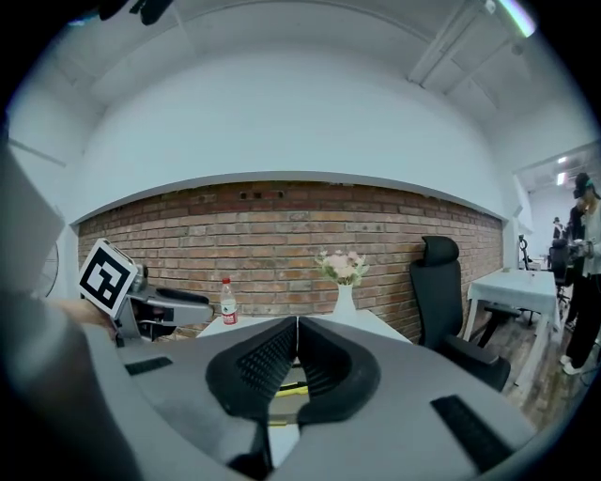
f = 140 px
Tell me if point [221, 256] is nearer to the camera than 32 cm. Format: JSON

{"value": false}

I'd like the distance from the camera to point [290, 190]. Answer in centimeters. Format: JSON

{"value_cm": 69}

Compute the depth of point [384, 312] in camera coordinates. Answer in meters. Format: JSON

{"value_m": 0.70}

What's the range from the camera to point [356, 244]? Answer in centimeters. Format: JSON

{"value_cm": 70}

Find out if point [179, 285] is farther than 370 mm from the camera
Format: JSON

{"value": true}

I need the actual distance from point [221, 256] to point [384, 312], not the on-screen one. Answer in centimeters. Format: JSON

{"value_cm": 93}

